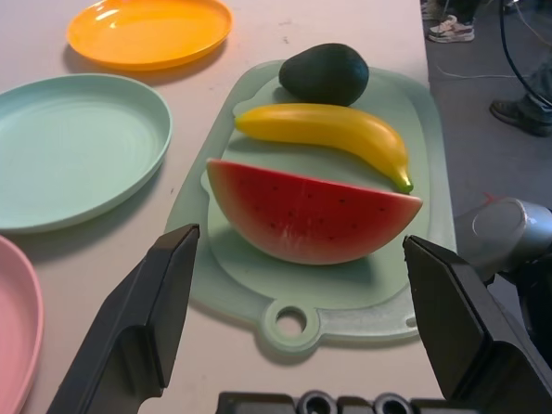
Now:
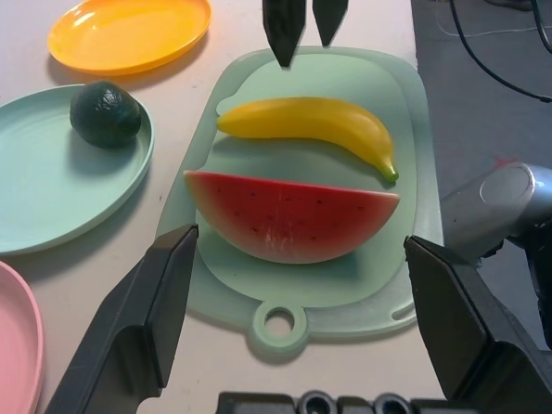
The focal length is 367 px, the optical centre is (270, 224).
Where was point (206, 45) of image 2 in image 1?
[224, 51]
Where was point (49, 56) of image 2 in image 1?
[67, 45]
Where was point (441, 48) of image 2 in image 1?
[440, 84]
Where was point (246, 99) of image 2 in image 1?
[262, 104]
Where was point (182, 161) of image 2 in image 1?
[196, 158]
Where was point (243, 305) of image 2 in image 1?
[254, 303]
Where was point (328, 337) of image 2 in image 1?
[341, 340]
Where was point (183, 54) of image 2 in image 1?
[201, 56]
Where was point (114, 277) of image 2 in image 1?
[120, 265]
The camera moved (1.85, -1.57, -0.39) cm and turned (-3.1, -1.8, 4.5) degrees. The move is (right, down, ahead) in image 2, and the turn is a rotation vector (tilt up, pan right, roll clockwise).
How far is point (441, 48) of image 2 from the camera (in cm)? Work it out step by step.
Match in image 1: (440, 84)
Lens distortion: small
With the camera's turn undone = (440, 84) rotated by (3.1, 1.8, -4.5) degrees = (446, 44)
Shift in x = 446 − 441 = 5 px, too small to triangulate
Depth by eye ≈ 186.1 cm
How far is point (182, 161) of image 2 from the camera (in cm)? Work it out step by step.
Match in image 1: (196, 158)
Lens distortion: small
With the camera's turn undone = (196, 158) rotated by (3.1, 1.8, -4.5) degrees = (201, 143)
Shift in x = 201 − 182 = 19 px
Pixels from centre = 201 − 270 = -69 px
Depth = (focal length × move right − pixels from centre × move ahead) ÷ shift = (367 × 1.85 − (-69) × (-0.39)) ÷ 19 = (678.95 − 26.91) ÷ 19 = 652.04 ÷ 19 = 34.3 cm
